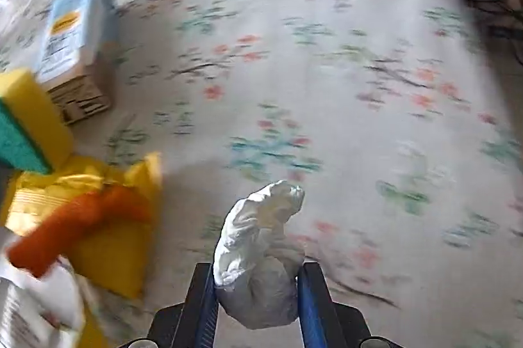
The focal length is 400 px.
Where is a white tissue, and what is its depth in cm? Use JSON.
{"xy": [257, 263], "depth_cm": 10.8}
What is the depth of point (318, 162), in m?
0.193
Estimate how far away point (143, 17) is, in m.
0.284
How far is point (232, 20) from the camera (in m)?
0.258
